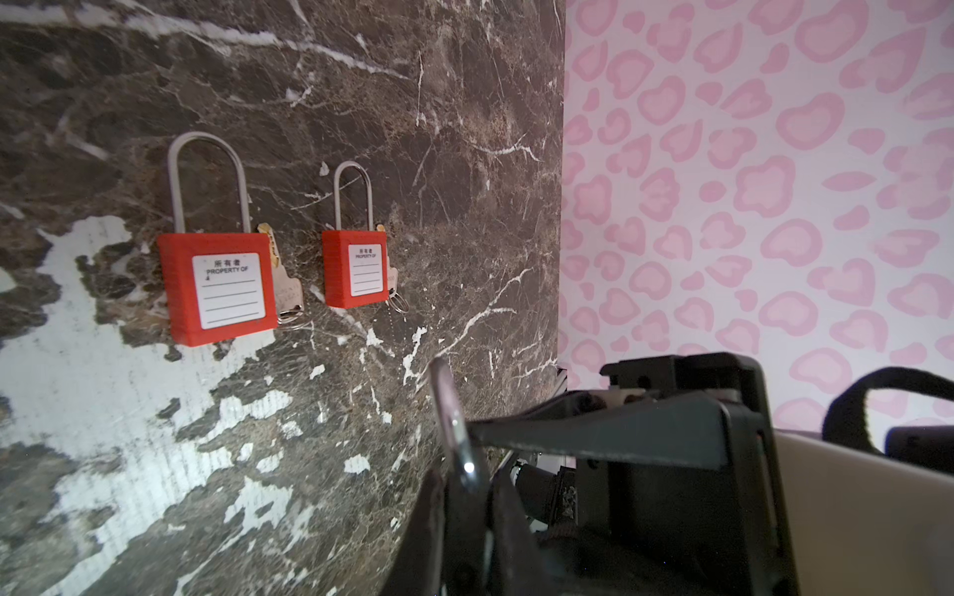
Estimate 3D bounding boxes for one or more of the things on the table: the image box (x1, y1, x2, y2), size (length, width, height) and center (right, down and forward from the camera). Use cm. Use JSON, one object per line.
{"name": "red padlock", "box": [322, 161, 388, 308], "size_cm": [8.3, 3.6, 2.1], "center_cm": [-8.3, -3.8, 21.5]}

